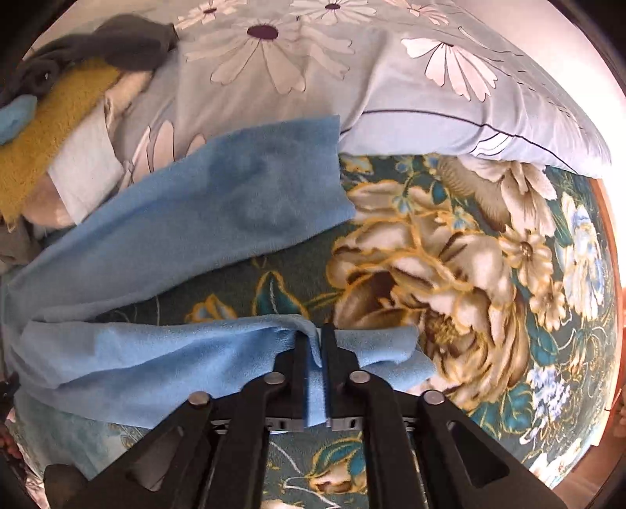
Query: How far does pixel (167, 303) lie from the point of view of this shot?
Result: 16.7 cm.
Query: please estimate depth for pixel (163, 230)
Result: 16.4 cm.
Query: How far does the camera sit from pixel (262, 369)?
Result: 12.8 cm.
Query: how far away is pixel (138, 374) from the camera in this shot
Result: 12.8 cm.
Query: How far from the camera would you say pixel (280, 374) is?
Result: 8.0 cm.
